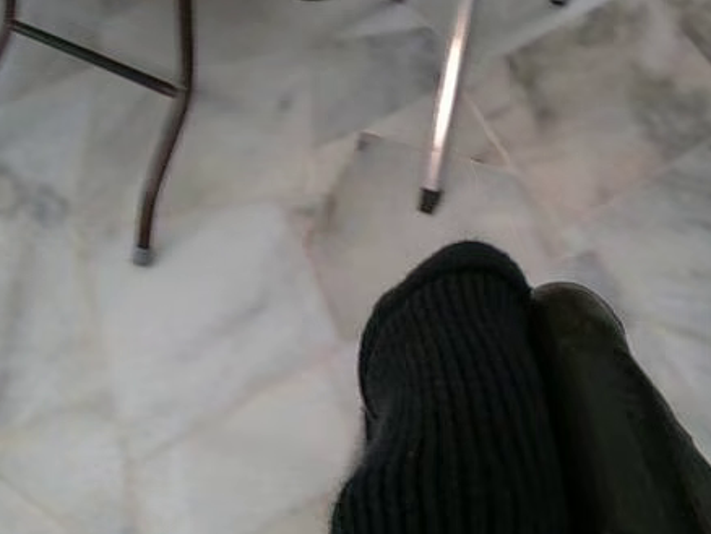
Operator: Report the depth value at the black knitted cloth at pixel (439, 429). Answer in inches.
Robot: ~2.5 inches
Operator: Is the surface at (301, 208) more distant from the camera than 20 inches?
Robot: yes
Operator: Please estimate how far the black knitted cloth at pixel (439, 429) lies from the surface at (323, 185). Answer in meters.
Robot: ~0.856 meters
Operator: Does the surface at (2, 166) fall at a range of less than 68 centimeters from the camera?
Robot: no
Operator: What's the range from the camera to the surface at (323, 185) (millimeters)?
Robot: ~907 millimeters
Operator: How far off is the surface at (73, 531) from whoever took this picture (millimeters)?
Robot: ~740 millimeters
